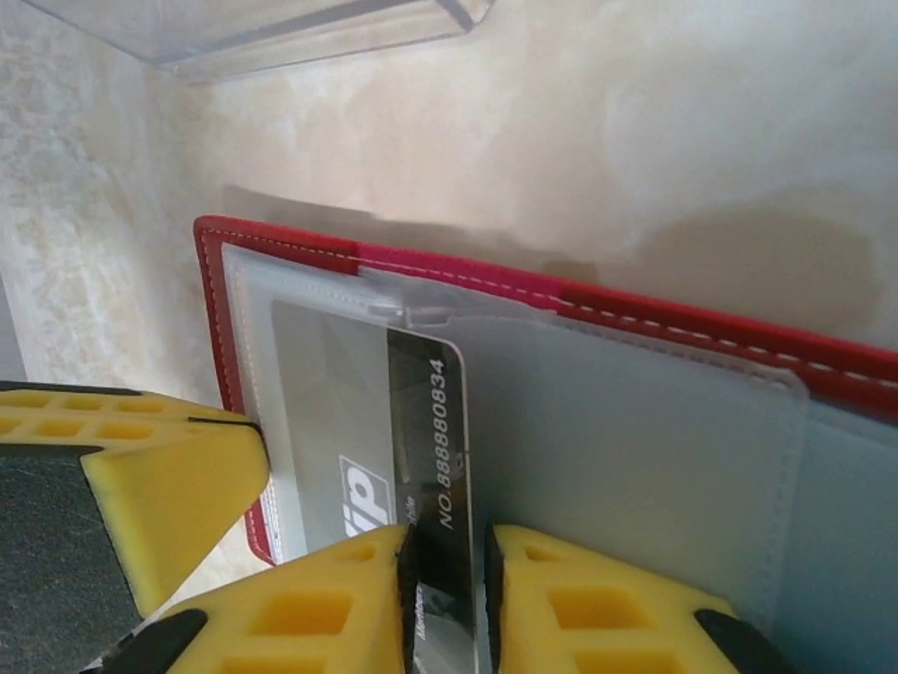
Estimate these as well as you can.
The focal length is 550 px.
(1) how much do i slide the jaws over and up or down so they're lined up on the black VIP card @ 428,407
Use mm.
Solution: 4 mm to the left, 26 mm up
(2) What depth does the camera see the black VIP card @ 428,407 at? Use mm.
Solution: 86 mm
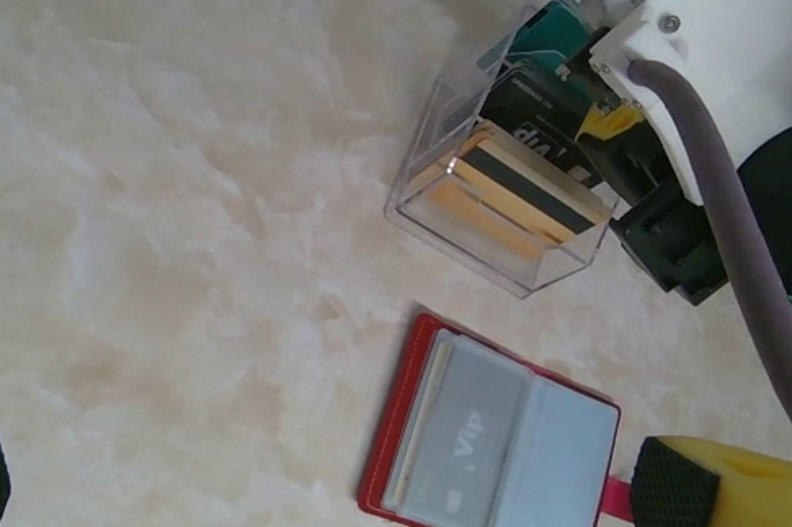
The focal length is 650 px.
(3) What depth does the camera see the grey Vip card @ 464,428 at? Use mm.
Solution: 340 mm
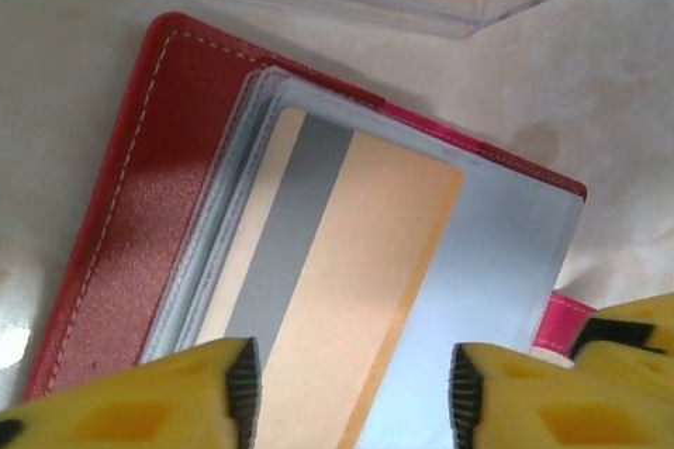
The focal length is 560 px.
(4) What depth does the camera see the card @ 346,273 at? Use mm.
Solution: 134 mm
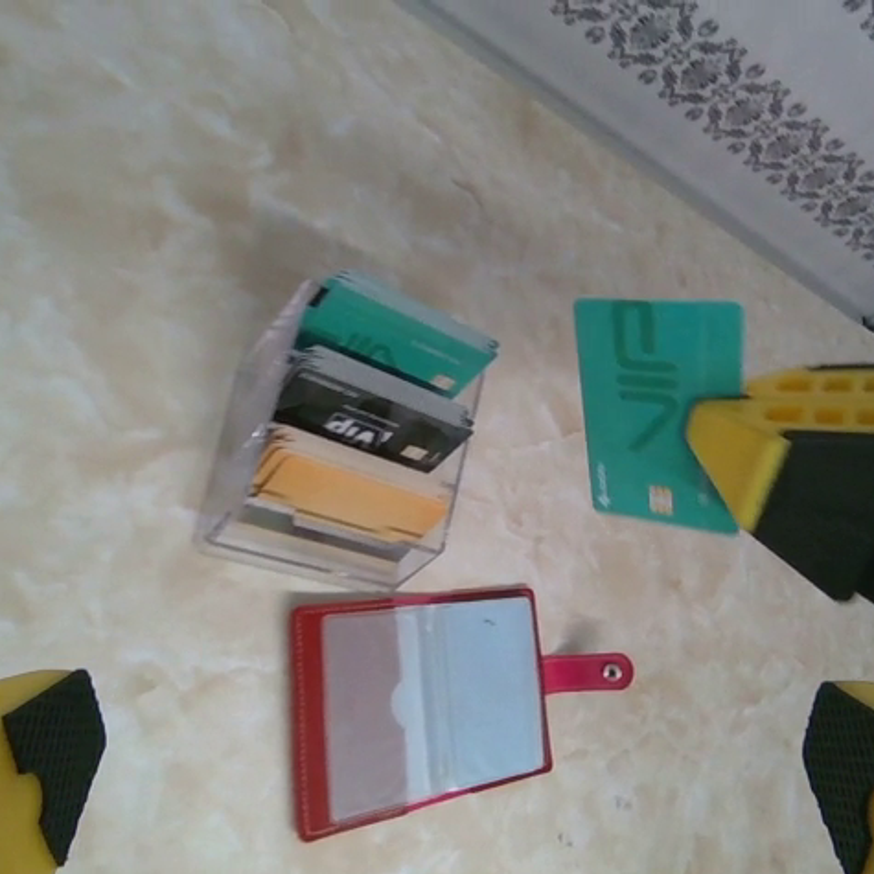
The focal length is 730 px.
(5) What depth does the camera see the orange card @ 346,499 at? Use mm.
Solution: 330 mm
